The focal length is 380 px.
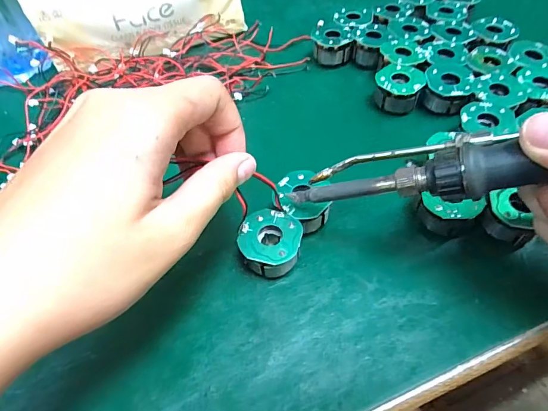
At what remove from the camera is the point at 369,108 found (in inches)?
10.77

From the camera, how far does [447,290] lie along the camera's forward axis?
190 millimetres

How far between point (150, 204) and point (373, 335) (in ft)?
0.391

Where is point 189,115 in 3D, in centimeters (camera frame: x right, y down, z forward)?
(-3.0, -3.2, 13.5)

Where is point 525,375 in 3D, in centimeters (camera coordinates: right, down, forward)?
(56.8, 38.4, 86.5)

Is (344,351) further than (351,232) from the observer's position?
No

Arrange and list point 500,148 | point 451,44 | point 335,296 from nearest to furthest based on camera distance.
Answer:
point 500,148, point 335,296, point 451,44

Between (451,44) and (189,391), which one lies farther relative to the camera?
(451,44)

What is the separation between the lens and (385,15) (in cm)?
30.8

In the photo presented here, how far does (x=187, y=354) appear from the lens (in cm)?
18.0

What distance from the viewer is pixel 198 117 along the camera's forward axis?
14.2 cm

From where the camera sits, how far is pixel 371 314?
18.5 centimetres

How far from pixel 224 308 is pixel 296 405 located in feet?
0.187

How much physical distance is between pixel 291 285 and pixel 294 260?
0.042 feet

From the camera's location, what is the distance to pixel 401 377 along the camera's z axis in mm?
165

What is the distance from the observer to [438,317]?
0.596 ft

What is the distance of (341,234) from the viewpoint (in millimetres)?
215

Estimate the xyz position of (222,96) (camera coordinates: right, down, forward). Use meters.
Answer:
(-0.021, -0.044, 0.153)

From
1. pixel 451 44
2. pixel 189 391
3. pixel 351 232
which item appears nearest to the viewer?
pixel 189 391

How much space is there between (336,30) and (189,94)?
20.0 centimetres

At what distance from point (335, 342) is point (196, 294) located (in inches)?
2.88

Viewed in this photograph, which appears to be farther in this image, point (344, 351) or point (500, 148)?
point (344, 351)

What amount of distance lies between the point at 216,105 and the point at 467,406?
0.940 metres
